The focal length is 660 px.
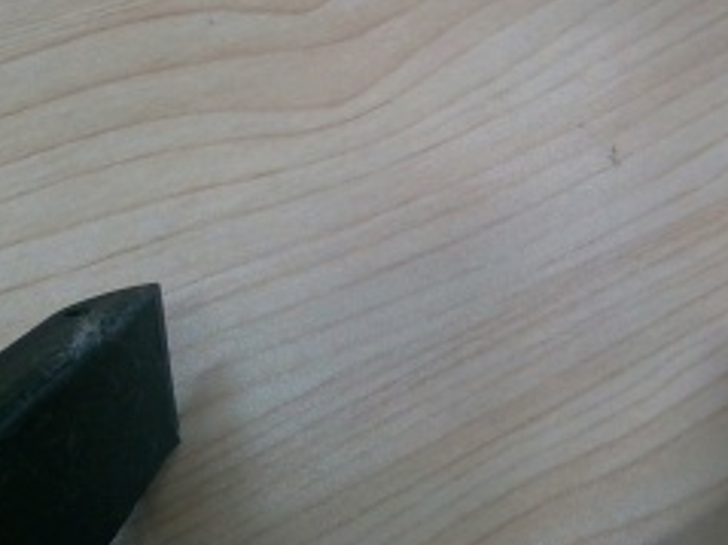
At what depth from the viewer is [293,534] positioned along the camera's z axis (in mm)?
92

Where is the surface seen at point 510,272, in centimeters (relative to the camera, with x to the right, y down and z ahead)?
(2.4, 0.0, 10.7)

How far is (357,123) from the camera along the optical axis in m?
0.123

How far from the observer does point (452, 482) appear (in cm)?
9.3

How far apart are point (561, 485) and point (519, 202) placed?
0.156ft

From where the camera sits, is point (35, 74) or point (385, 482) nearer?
point (385, 482)

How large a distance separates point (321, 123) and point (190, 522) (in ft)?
0.232

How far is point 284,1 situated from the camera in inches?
5.42

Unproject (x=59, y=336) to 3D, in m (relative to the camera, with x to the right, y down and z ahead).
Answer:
(-0.034, 0.007, 0.077)

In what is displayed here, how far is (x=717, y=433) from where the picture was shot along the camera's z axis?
0.303ft

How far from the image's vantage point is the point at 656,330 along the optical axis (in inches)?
3.95

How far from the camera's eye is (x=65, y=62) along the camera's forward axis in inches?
5.29

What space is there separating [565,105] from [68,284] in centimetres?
9.2

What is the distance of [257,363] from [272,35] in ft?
0.222

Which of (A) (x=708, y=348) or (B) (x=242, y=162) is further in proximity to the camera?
(B) (x=242, y=162)

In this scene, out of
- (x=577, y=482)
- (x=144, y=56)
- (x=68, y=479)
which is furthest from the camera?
(x=144, y=56)

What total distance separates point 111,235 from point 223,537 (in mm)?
54

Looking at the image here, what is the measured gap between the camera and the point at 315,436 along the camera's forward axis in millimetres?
98

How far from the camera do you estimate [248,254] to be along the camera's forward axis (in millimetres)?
112

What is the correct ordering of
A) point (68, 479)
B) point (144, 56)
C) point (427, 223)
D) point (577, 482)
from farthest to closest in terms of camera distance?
1. point (144, 56)
2. point (427, 223)
3. point (577, 482)
4. point (68, 479)

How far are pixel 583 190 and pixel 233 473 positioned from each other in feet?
0.241

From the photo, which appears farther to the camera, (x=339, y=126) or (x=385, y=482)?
(x=339, y=126)

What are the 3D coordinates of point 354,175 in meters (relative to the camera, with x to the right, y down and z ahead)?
(-0.001, -0.017, 0.118)
